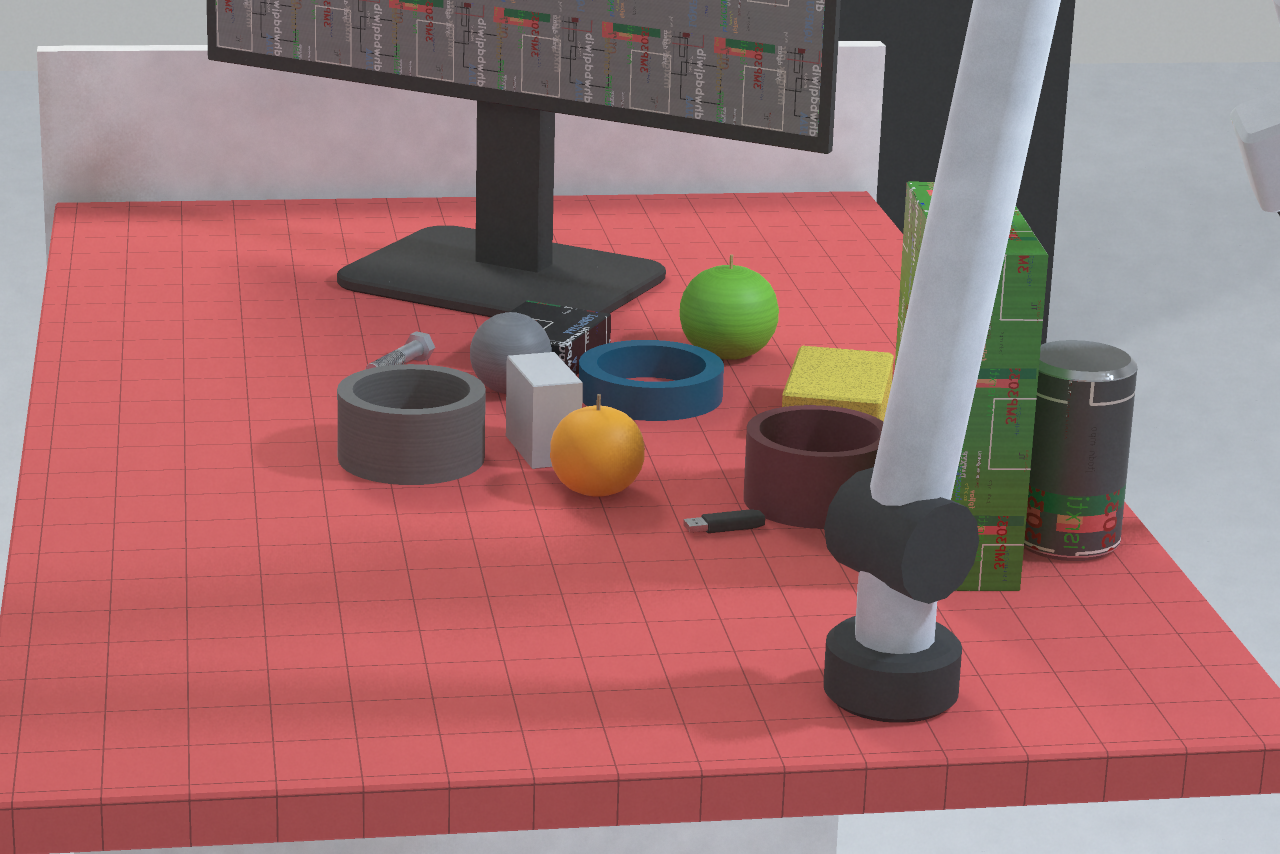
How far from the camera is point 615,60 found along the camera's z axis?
2.093 meters

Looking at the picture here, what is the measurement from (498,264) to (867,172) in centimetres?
42.7

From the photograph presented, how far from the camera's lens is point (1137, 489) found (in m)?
4.133

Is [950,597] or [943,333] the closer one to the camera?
[943,333]

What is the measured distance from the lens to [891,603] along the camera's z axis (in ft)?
4.887

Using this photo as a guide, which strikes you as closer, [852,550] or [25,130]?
[852,550]

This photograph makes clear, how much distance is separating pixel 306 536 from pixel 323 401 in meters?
0.238

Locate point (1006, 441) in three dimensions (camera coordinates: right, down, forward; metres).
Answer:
(0.212, 0.008, 1.633)

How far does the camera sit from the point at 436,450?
1793 mm

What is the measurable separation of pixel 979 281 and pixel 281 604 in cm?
45.3

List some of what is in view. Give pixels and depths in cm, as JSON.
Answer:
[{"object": "can", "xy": [1080, 450], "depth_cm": 168.3}, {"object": "box", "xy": [538, 403], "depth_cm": 181.3}]

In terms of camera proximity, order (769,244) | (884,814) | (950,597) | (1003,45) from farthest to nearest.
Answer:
1. (884,814)
2. (769,244)
3. (950,597)
4. (1003,45)

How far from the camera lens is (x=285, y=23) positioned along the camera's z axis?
7.257 ft

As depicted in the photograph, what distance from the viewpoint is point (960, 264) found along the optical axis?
4.732ft

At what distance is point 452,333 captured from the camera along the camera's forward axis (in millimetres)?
2079

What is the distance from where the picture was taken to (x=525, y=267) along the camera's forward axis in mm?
2195

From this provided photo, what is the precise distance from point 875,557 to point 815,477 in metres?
0.264

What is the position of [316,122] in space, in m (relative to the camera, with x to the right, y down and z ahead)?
(-0.274, -0.258, 2.389)
